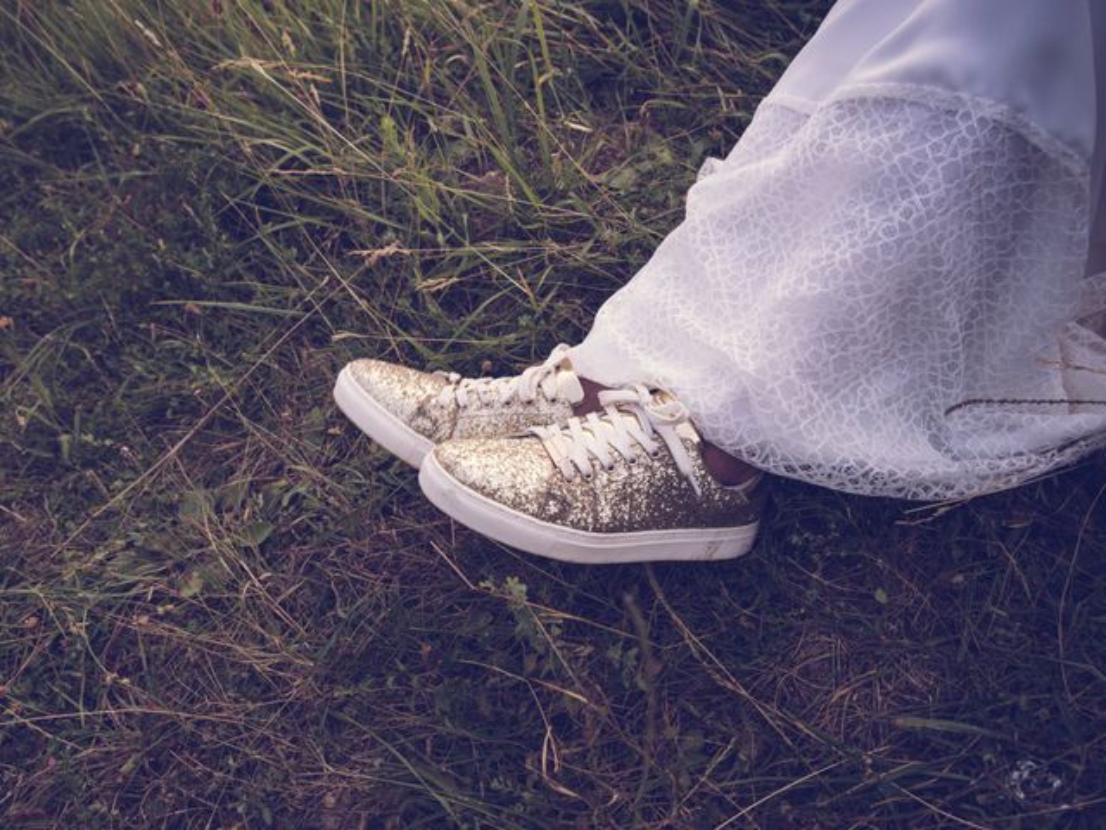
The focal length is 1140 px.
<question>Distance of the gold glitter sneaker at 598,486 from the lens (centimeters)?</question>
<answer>83.7 centimeters</answer>
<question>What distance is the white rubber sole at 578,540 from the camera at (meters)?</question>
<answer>0.835 meters</answer>
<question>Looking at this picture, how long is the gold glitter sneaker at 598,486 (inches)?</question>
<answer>9.9 inches</answer>
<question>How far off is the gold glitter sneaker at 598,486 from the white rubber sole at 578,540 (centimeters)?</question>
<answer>4.2 centimeters</answer>
